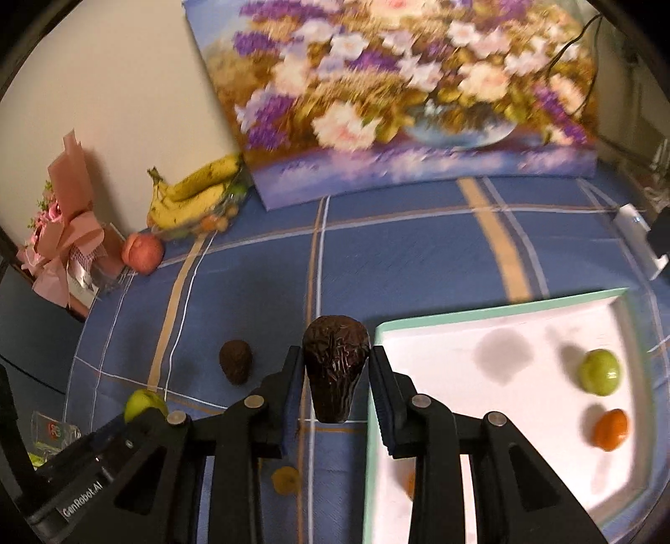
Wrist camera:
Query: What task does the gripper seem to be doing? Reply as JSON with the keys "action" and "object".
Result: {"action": "picking up and holding", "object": "dark brown wrinkled item"}
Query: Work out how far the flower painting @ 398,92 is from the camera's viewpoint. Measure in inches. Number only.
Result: 9.5
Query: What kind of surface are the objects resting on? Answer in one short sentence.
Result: They rest on a table covered with a blue striped cloth.
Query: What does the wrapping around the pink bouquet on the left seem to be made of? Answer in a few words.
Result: Pink wrapping paper
